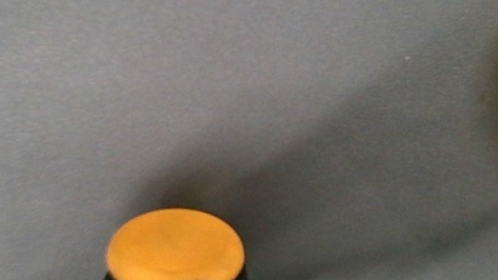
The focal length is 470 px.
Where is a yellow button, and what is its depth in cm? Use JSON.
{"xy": [175, 256], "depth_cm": 12.6}
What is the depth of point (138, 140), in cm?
14.1
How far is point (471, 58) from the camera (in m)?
0.132
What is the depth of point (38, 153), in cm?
14.3
